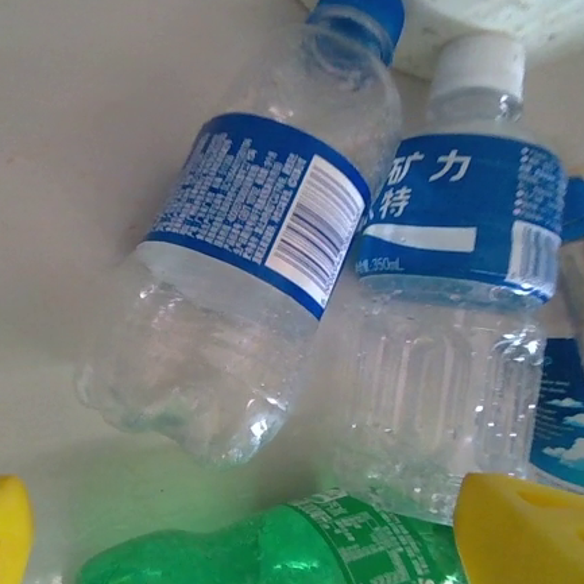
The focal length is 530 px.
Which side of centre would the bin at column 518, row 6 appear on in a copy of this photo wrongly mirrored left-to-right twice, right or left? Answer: Right
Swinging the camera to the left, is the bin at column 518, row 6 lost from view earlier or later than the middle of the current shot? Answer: Earlier
